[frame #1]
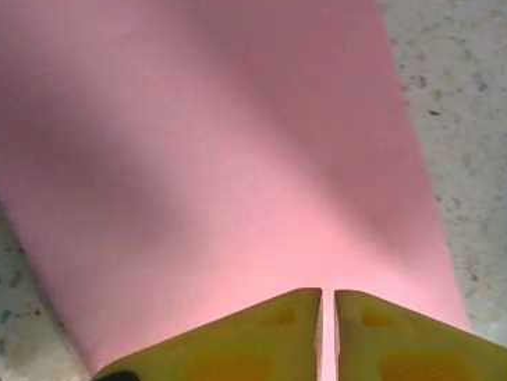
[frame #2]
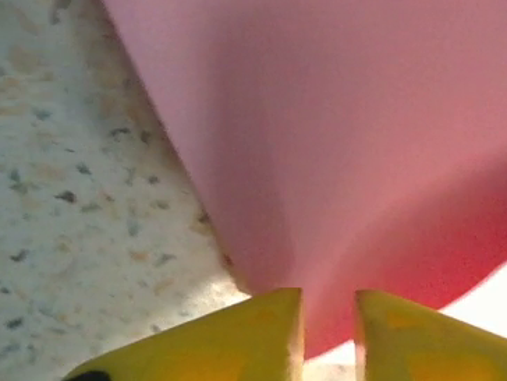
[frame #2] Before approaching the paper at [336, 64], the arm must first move 0 centimetres right and 4 centimetres up.
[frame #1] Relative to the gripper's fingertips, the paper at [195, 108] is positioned 3 centimetres left, 2 centimetres up and 4 centimetres forward.
